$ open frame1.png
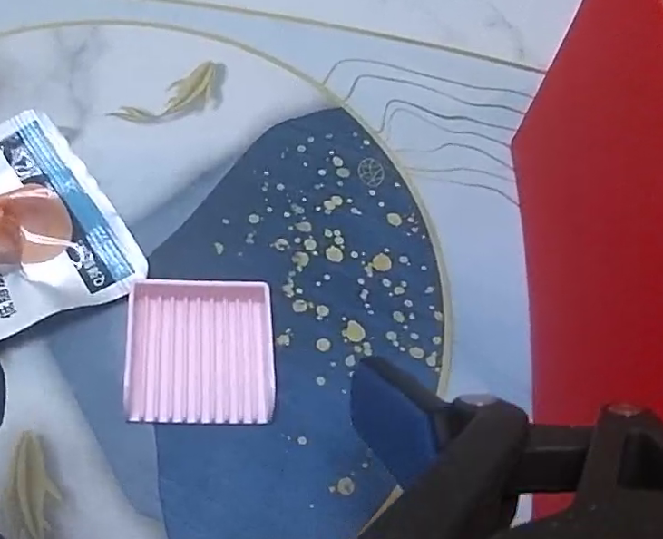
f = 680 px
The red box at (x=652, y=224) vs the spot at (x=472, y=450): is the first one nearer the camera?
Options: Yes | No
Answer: No
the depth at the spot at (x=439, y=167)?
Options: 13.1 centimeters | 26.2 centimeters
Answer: 26.2 centimeters
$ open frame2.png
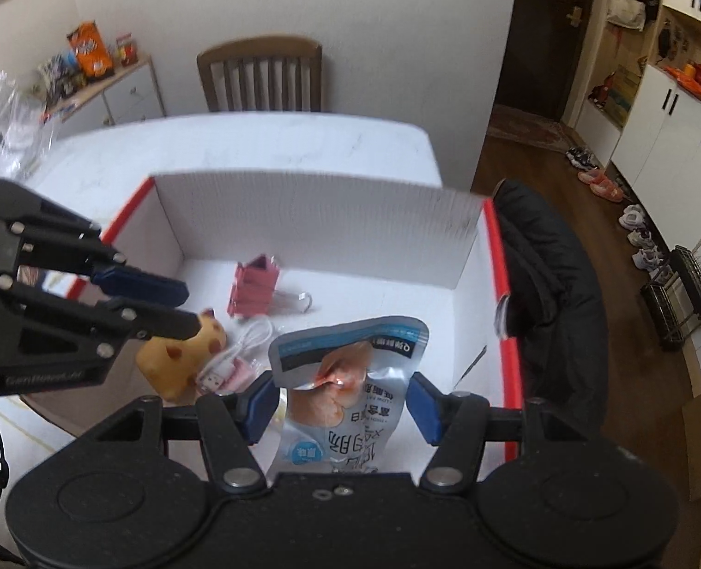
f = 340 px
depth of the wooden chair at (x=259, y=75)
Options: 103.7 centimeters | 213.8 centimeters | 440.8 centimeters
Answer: 103.7 centimeters
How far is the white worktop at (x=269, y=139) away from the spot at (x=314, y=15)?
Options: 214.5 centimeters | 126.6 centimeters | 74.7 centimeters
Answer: 74.7 centimeters
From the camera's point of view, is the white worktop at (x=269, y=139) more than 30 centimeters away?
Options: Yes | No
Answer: Yes
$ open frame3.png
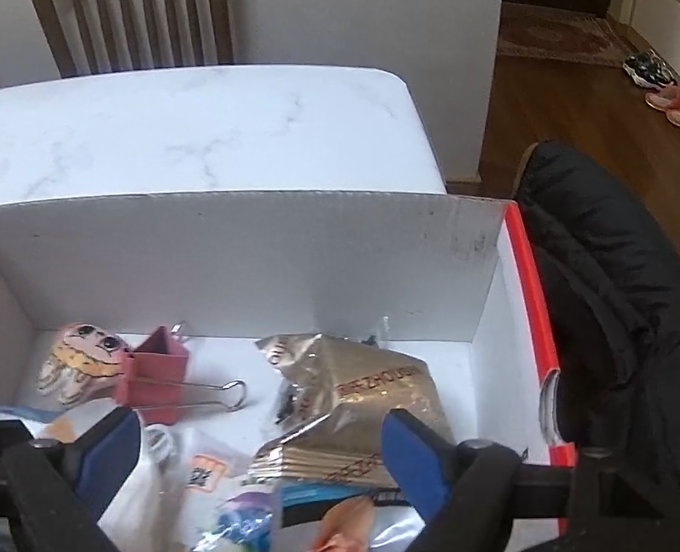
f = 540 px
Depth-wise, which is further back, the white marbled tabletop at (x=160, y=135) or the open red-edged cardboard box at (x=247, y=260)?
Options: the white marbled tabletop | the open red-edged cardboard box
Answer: the white marbled tabletop
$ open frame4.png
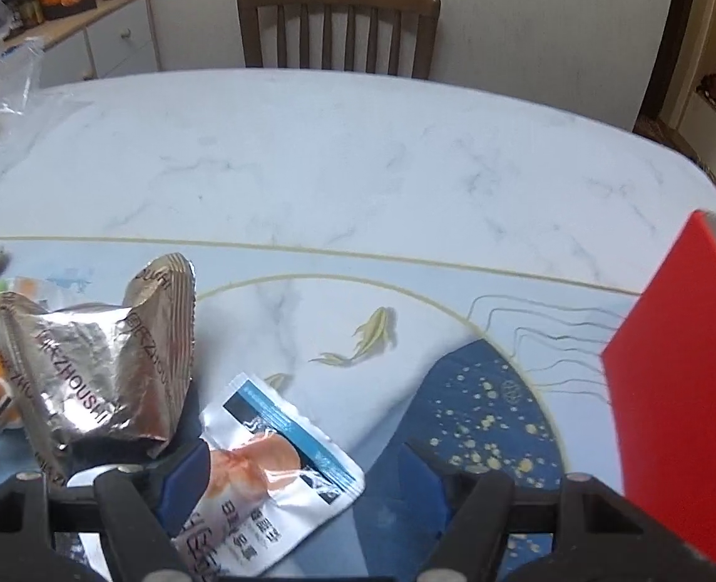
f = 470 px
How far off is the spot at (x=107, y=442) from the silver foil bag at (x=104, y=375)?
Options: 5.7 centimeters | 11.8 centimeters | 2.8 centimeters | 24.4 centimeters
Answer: 2.8 centimeters
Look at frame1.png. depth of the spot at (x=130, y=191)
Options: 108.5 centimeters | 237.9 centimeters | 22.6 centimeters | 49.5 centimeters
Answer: 22.6 centimeters
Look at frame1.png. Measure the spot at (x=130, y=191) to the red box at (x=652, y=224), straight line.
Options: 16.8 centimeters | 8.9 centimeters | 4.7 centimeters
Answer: 16.8 centimeters
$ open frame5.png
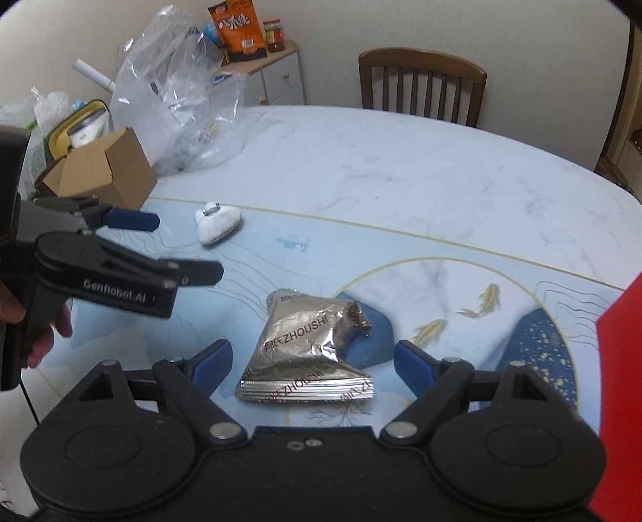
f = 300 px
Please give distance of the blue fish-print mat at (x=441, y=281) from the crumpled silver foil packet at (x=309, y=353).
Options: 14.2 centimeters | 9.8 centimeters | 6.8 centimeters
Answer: 14.2 centimeters
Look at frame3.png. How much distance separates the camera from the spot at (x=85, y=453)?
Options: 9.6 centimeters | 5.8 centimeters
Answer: 9.6 centimeters
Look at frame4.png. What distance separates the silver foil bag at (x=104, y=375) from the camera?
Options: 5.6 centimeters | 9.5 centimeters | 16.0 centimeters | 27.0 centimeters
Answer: 16.0 centimeters
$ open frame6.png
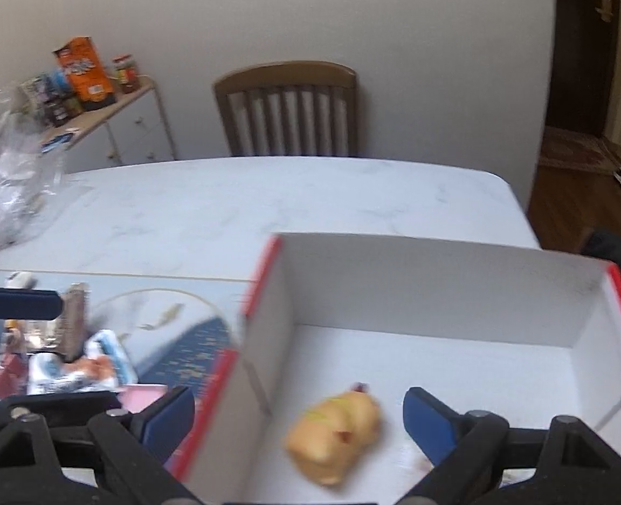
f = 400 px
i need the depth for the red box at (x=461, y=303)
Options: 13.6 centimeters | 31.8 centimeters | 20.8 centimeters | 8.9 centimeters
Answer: 31.8 centimeters
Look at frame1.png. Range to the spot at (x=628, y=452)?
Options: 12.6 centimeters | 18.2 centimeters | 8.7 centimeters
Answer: 8.7 centimeters
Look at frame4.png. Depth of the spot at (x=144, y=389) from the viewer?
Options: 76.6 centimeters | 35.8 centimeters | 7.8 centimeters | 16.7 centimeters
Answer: 16.7 centimeters
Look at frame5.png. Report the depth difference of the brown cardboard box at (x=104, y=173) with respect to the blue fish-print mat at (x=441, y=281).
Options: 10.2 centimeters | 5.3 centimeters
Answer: 5.3 centimeters
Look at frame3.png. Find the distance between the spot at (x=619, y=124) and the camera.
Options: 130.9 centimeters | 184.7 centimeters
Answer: 184.7 centimeters
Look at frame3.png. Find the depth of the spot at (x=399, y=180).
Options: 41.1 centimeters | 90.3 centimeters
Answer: 41.1 centimeters
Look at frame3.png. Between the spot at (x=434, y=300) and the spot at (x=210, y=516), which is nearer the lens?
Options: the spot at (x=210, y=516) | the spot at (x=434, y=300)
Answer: the spot at (x=210, y=516)
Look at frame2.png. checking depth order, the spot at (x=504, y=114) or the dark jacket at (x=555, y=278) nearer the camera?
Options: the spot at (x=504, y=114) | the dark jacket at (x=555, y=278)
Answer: the dark jacket at (x=555, y=278)
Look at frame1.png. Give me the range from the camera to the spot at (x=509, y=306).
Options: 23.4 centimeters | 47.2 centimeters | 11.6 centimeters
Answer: 23.4 centimeters
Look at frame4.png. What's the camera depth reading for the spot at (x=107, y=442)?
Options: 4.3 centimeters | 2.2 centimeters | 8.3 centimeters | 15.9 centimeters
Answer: 15.9 centimeters
